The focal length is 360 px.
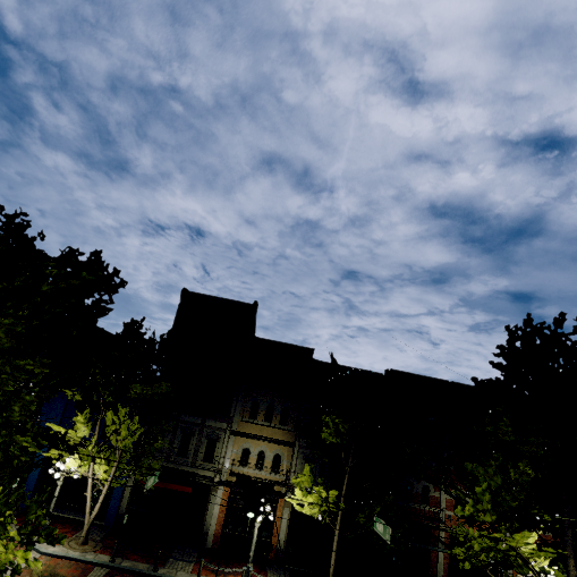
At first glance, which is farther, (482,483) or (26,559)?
(482,483)

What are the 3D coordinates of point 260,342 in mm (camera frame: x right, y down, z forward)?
(-1967, 3831, 24343)

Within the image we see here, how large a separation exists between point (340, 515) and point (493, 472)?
42.0 ft

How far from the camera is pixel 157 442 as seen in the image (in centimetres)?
1834

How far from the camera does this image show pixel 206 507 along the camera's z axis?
20887 millimetres

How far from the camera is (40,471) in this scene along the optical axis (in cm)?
2044

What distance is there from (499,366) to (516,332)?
1.79 metres

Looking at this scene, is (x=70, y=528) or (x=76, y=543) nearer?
(x=76, y=543)

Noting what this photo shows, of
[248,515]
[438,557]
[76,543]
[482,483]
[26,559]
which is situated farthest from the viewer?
[438,557]

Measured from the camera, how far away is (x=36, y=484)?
20.4 meters

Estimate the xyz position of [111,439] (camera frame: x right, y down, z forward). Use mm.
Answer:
(-9283, 8010, 18507)

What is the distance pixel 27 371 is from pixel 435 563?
24843mm

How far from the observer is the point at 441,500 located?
72.8ft

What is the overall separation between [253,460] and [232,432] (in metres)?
2.11

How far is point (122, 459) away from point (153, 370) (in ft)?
17.0

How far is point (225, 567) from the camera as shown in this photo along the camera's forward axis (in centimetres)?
1815

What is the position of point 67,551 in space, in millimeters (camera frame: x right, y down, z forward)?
(-10188, 12198, 16132)

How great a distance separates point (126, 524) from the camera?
2029 centimetres

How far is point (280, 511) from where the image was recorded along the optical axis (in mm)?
21108

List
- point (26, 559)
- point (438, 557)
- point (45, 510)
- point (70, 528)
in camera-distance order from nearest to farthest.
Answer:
point (26, 559) < point (45, 510) < point (70, 528) < point (438, 557)

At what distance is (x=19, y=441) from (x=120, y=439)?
594 inches

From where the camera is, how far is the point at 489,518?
6381 millimetres
